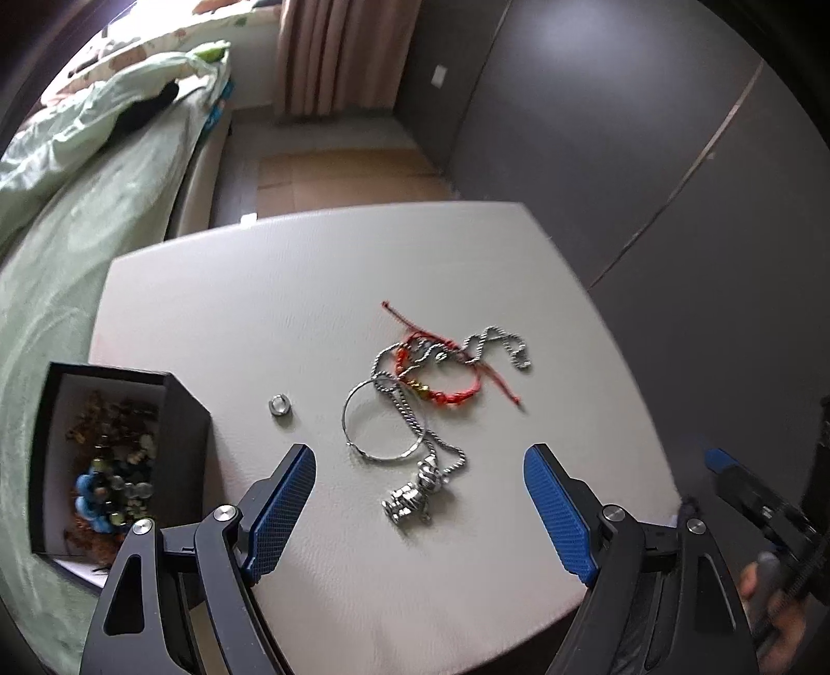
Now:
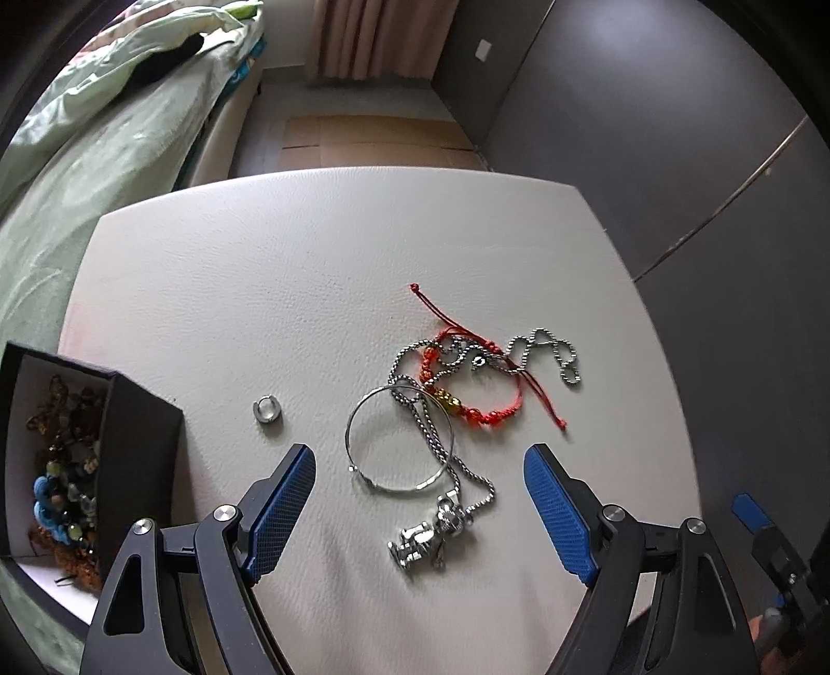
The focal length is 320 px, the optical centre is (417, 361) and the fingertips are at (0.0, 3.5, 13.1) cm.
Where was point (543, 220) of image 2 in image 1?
[491, 238]
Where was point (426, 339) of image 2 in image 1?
[398, 342]
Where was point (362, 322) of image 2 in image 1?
[347, 334]
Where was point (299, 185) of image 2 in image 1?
[283, 228]
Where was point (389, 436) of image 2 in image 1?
[375, 418]
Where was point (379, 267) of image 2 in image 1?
[357, 290]
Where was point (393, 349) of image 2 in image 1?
[374, 352]
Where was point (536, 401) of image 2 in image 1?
[492, 383]
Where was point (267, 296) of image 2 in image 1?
[267, 319]
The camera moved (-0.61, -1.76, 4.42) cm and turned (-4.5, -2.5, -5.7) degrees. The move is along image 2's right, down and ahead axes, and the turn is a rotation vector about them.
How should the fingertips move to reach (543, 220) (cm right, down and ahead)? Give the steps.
In image 1: (491, 238)
Lens distortion: too large to triangulate
Depth by eye ≈ 22.0 cm
Right of the camera ≈ 9.9 cm
Down from the camera ≈ -11.0 cm
From the fingertips = (right, down, depth) - fingertips = (9.9, -11.0, 22.0) - (0.0, 3.5, 13.1) = (9.9, -14.5, 8.9) cm
Between the fingers? no
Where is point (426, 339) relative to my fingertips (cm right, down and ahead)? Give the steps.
In image 1: (398, 342)
Lens distortion: small
Without the rotation = (398, 342) rotated by (4.5, 2.5, 5.7) degrees = (415, 316)
Shift in y = 316 - 339 = -23 px
Pixels from centre = 316 - 361 = -45 px
Depth = (focal length · move down - pixels from centre · move ahead) / shift = (320 · (-1.76) - (-45) · 4.42) / (-23) = (-563.2 - (-198.9)) / (-23) = -364.3 / (-23) = 15.8 cm
Right of the camera = (x - centre x) · depth / focal length = (426 - 417) · 15.8 / 320 = 0.4 cm
Down from the camera = (y - centre y) · depth / focal length = (339 - 361) · 15.8 / 320 = -1.1 cm
From the fingertips = (right, down, depth) - fingertips = (0.4, -1.1, 15.8) - (0.0, 3.5, 13.1) = (0.4, -4.6, 2.7) cm
Between the fingers? no
